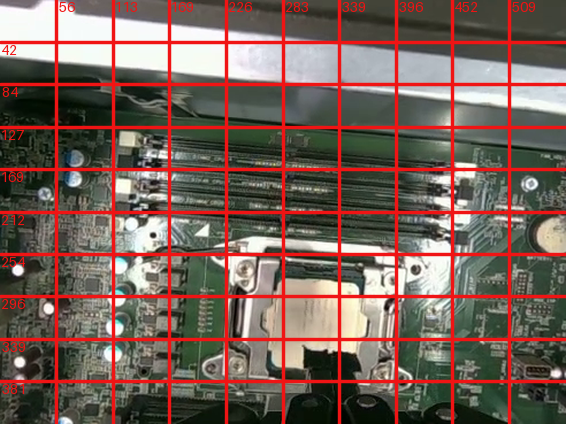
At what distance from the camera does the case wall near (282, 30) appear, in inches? Relative to the camera, the case wall near (282, 30) sits at a depth of 2.5 inches.
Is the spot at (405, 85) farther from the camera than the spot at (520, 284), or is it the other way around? Of the spot at (405, 85) and the spot at (520, 284), the one farther from the camera is the spot at (520, 284).
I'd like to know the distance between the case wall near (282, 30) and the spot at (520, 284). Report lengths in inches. Going straight from the case wall near (282, 30) to the spot at (520, 284) covers 8.3 inches.
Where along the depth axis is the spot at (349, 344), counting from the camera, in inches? Relative to the camera, the spot at (349, 344) sits at a depth of 8.6 inches.
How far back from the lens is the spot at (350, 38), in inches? The spot at (350, 38) is at a depth of 2.5 inches.
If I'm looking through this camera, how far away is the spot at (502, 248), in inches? From where the picture was taken, the spot at (502, 248) is about 8.7 inches away.
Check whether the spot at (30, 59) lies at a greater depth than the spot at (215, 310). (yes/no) no
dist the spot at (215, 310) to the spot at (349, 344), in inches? Going straight from the spot at (215, 310) to the spot at (349, 344) covers 2.6 inches.
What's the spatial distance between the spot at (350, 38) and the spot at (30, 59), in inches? In the real scene, the spot at (350, 38) and the spot at (30, 59) are separated by 1.8 inches, point to point.
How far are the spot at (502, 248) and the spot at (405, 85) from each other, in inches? The spot at (502, 248) and the spot at (405, 85) sit about 7.3 inches from each other.
